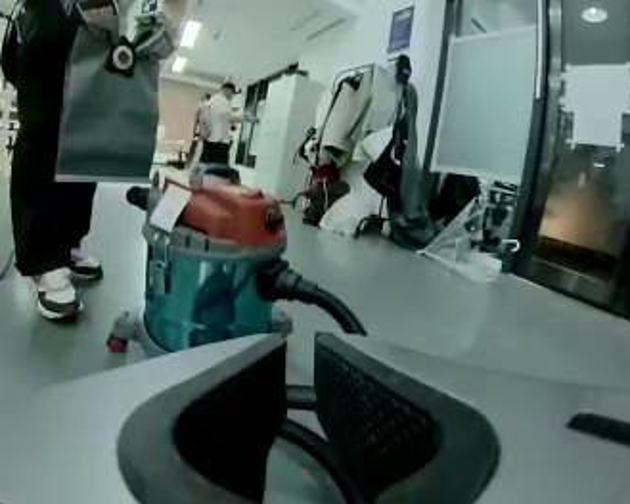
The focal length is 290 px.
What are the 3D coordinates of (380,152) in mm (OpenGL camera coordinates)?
(533, 788, -2201)

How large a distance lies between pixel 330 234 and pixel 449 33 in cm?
228.0

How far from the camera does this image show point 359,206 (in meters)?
2.355

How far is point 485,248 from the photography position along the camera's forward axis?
2.192 metres

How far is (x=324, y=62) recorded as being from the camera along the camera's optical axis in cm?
335.3

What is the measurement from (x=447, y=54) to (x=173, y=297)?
3.025 metres

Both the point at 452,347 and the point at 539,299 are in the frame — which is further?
the point at 539,299

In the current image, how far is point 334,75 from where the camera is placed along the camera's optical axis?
10.468 feet

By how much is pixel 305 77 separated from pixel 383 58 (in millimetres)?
1110

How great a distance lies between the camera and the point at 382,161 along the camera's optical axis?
7.175 feet

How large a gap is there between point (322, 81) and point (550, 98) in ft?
8.976

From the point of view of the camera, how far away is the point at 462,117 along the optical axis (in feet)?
7.428

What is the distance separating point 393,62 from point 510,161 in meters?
1.280

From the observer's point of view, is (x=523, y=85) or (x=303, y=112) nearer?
(x=523, y=85)

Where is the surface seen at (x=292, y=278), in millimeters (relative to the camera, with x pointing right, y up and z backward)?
(-46, -55, -590)

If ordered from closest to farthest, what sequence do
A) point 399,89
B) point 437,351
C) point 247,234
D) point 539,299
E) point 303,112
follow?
point 247,234 → point 437,351 → point 539,299 → point 399,89 → point 303,112

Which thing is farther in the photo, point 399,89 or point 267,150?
point 267,150

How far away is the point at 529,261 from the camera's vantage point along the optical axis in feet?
6.257

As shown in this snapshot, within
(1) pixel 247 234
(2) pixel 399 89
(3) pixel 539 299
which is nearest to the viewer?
(1) pixel 247 234

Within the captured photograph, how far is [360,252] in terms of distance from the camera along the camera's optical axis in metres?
2.019

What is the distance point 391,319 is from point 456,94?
7.396 ft

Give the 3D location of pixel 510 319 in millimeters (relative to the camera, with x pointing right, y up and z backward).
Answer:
(919, -347, -1258)

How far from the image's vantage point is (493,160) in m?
2.095
